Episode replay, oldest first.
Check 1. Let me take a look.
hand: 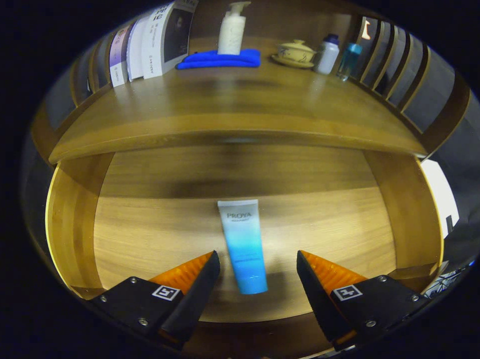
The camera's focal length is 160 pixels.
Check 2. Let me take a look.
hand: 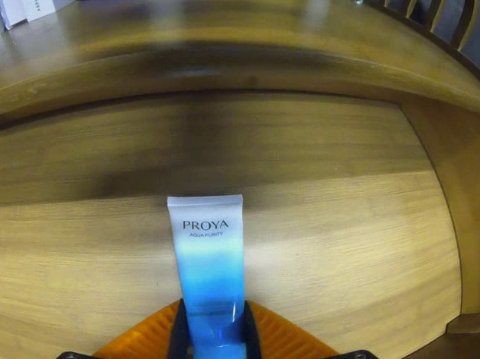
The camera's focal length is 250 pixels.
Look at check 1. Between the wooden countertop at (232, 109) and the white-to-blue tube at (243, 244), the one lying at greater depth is the white-to-blue tube.
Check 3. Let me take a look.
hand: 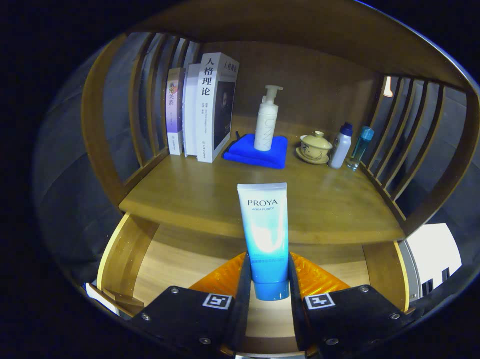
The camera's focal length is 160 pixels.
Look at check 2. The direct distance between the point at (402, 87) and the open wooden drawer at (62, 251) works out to 24.3 cm.
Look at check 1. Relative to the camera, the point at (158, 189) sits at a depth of 20.3 cm.
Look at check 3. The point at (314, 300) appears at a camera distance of 5.0 cm.
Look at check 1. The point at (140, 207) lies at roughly 18.7 cm from the camera.
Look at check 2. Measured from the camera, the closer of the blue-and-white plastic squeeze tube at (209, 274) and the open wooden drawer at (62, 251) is the blue-and-white plastic squeeze tube.
